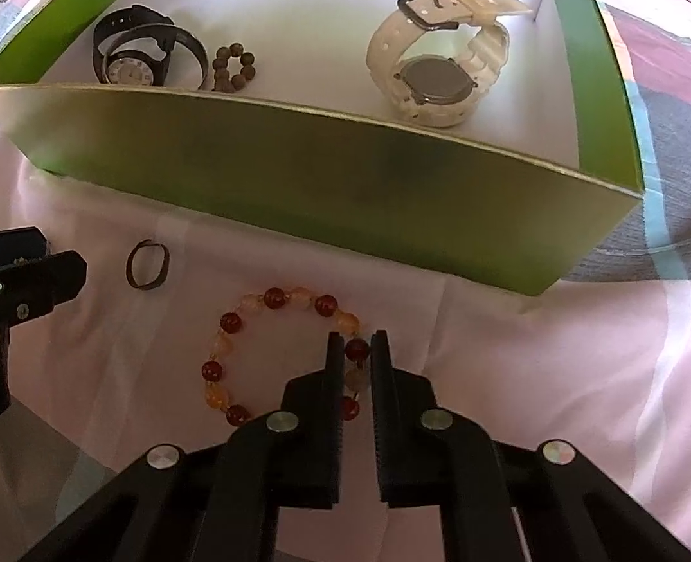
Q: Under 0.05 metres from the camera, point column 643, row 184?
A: No
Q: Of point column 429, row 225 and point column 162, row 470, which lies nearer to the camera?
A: Point column 162, row 470 is closer.
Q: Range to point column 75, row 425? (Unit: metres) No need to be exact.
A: The camera is 0.13 metres from point column 75, row 425.
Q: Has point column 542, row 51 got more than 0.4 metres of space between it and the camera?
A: No
